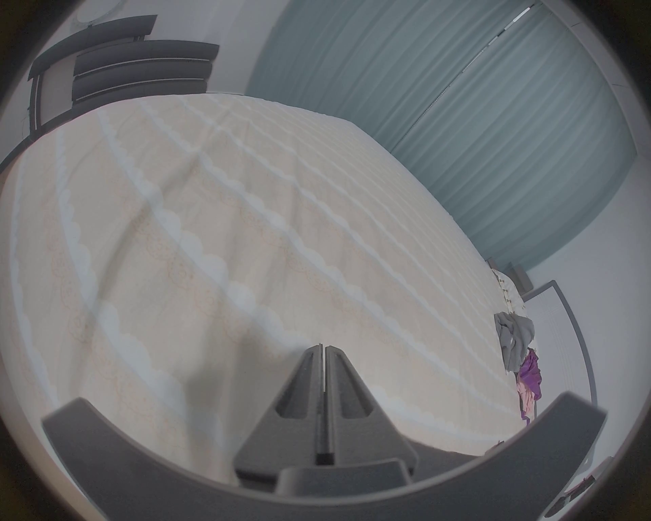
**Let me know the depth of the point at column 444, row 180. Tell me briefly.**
115 cm, roughly.

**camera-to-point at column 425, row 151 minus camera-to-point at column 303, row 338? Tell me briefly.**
The point at column 425, row 151 sits 97 cm further back.

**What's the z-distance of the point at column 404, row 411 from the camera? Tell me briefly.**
It's 13 cm away.

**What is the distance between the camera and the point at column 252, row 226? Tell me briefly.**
Estimated at 15 cm.

